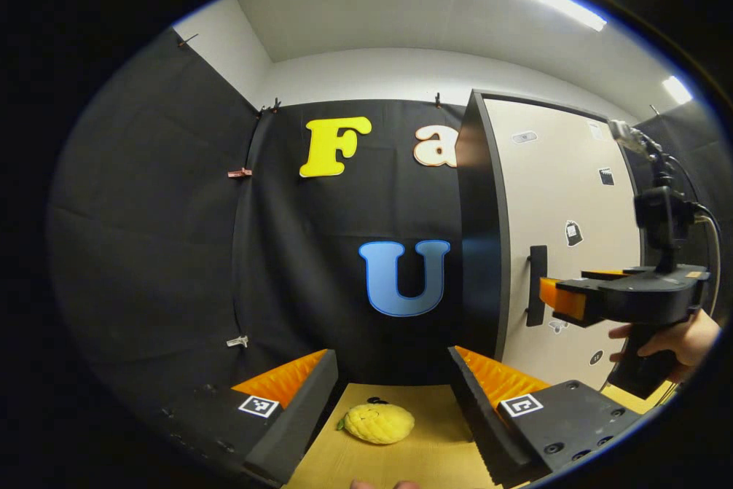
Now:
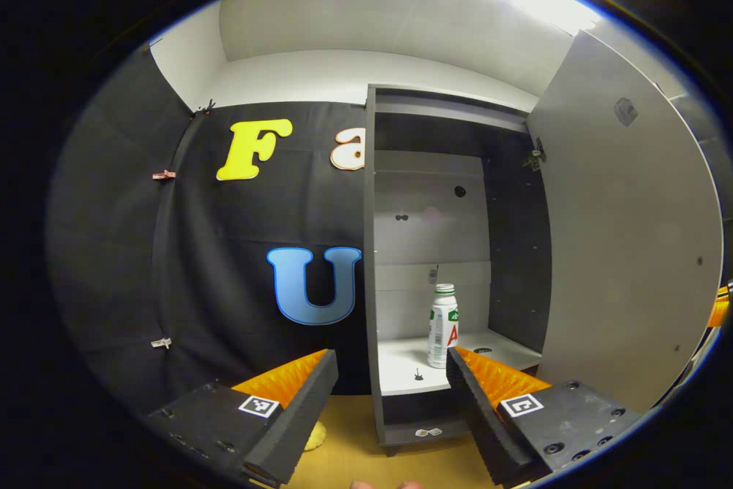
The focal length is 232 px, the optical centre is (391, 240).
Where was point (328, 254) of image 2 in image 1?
[419, 247]
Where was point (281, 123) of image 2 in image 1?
[359, 121]
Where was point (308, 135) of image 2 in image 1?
[388, 133]
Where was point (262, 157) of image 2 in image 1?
[346, 153]
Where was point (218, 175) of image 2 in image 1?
[302, 172]
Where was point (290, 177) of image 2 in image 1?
[376, 173]
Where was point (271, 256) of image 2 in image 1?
[363, 250]
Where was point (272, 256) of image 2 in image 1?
[364, 251]
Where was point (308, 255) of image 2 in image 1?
[400, 248]
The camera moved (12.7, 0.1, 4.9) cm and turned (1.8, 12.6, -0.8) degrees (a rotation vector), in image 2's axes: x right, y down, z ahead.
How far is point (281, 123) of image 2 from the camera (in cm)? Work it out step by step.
In image 1: (359, 121)
Lens distortion: too large to triangulate
Depth ~ 72.7 cm
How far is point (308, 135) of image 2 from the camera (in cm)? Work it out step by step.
In image 1: (388, 133)
Lens distortion: too large to triangulate
Depth ~ 75.5 cm
